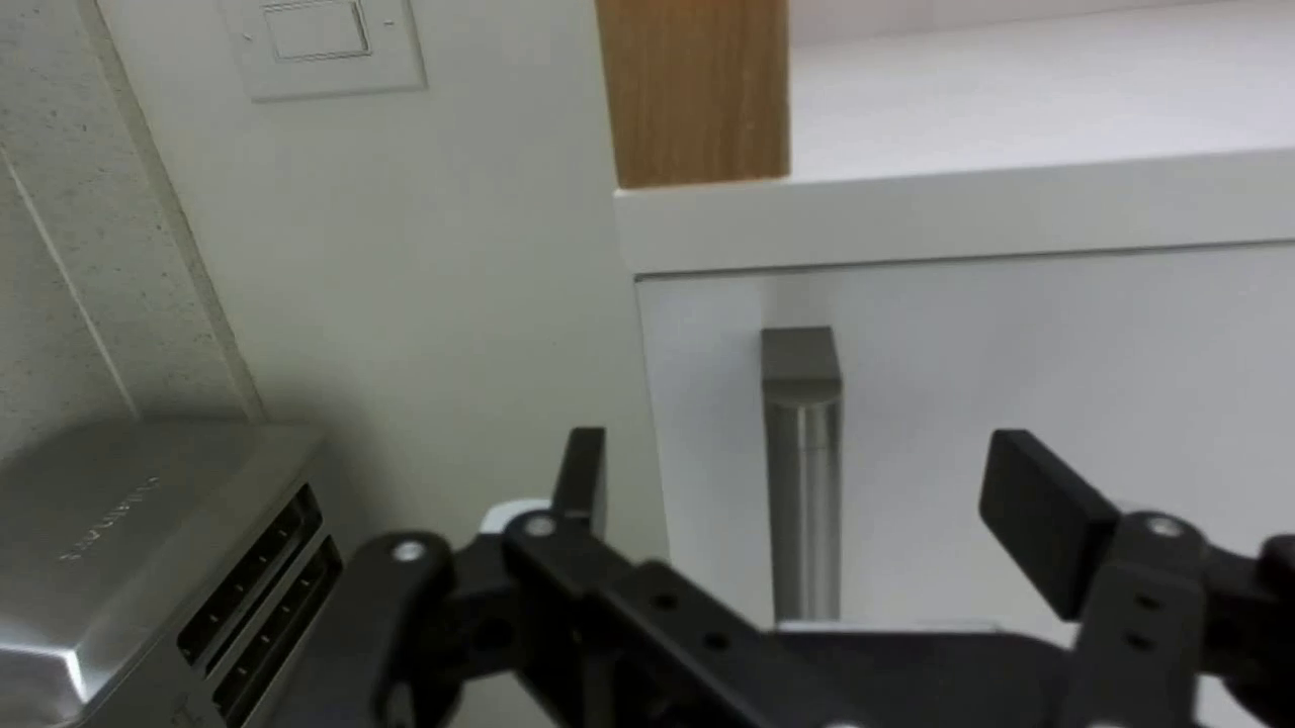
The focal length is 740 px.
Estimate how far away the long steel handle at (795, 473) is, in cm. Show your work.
True span ≈ 1.5 cm
Edges: (768, 474), (839, 473)
Apparent span = √((839 - 768)² + (474 - 473)²) = 71 px
Depth = focal length × true span / apparent span = 740 × 1.5 / 71 = 15.6 cm
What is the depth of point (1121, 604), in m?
0.090
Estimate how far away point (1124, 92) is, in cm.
20.9
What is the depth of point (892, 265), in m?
0.165
